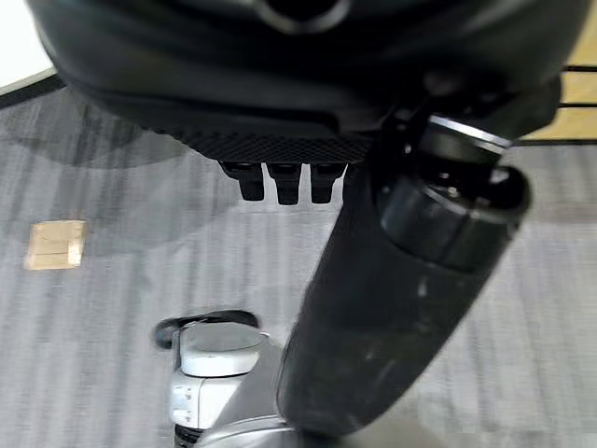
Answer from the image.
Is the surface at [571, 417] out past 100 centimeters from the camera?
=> no
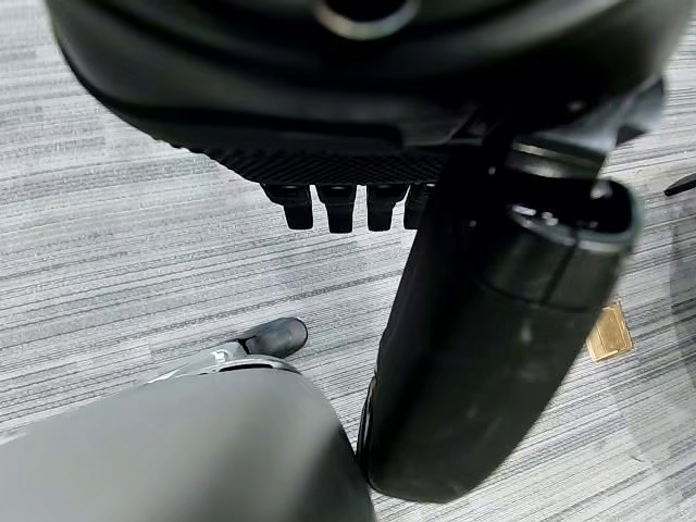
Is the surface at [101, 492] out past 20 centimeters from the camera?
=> no
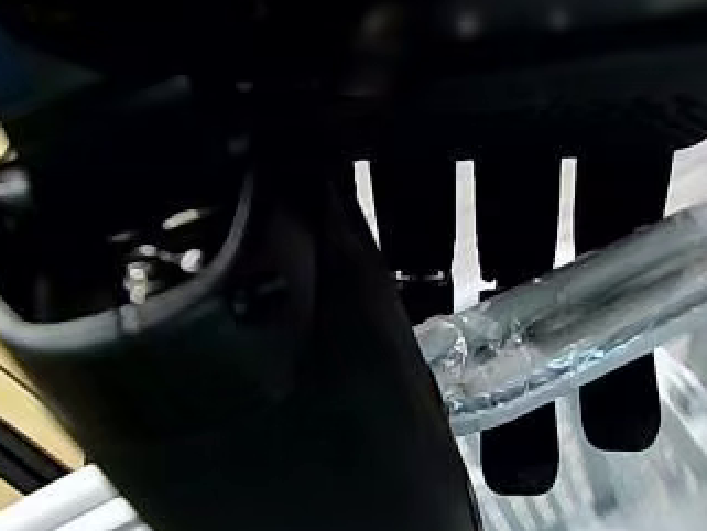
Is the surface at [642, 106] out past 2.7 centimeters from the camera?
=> yes
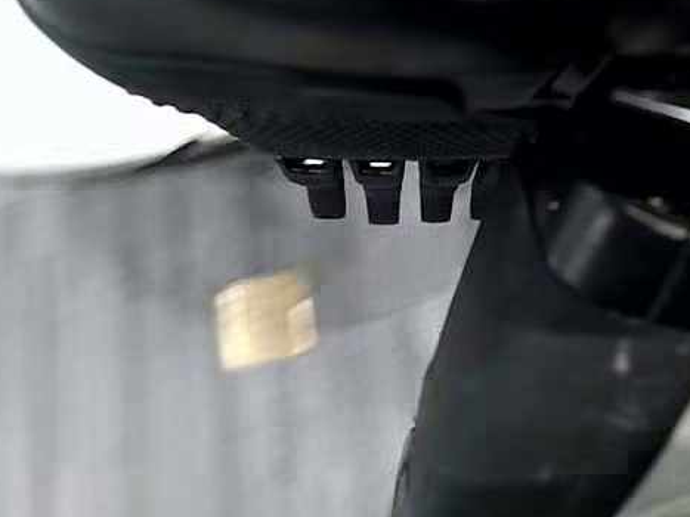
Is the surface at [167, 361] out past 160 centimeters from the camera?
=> no
